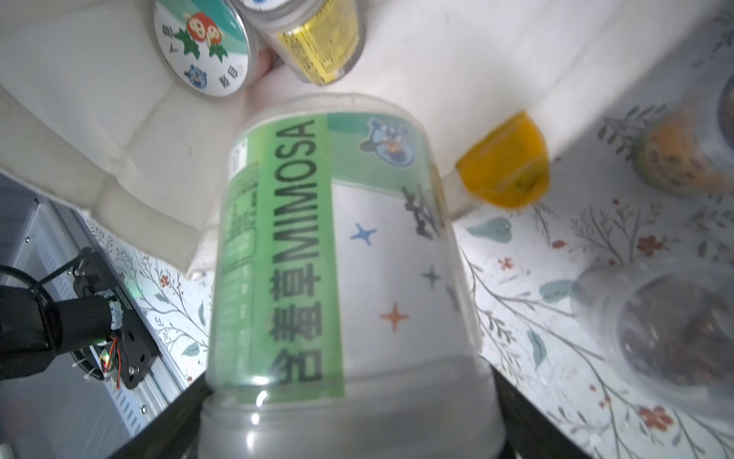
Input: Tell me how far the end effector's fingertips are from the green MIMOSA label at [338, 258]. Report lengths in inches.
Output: 2.1 in.
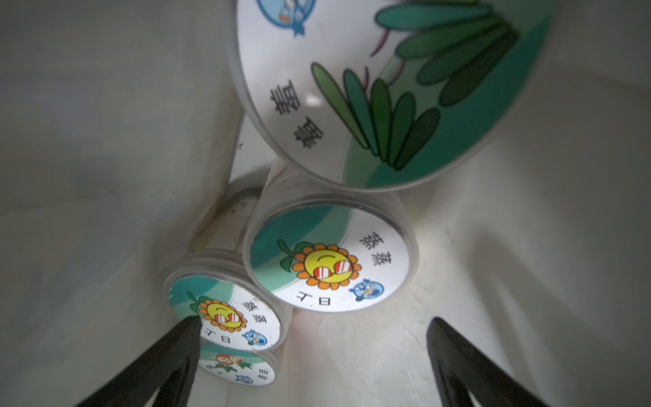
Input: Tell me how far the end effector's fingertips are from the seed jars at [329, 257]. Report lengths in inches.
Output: 1.1 in.
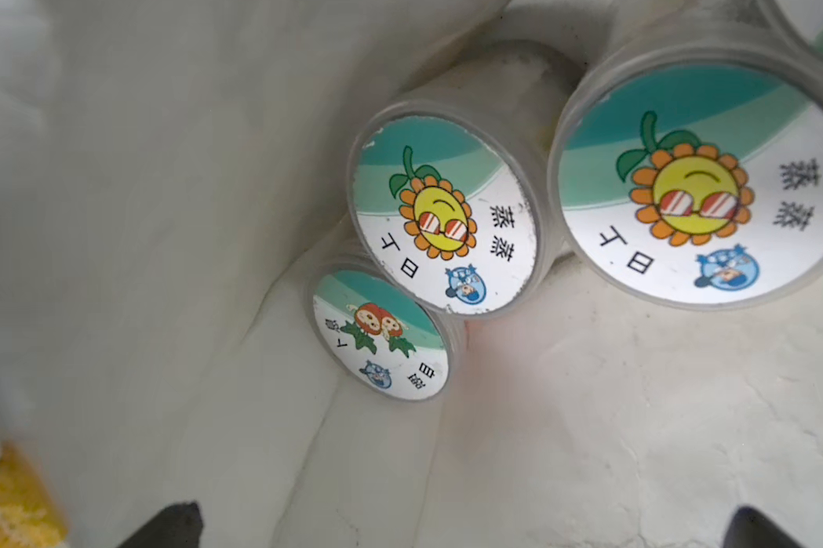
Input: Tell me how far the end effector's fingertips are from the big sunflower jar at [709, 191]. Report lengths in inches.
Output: 4.1 in.
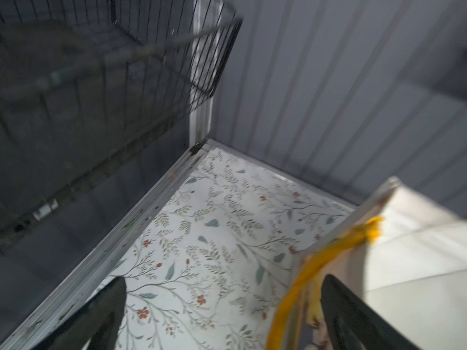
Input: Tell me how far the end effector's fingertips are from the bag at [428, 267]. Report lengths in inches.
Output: 11.8 in.
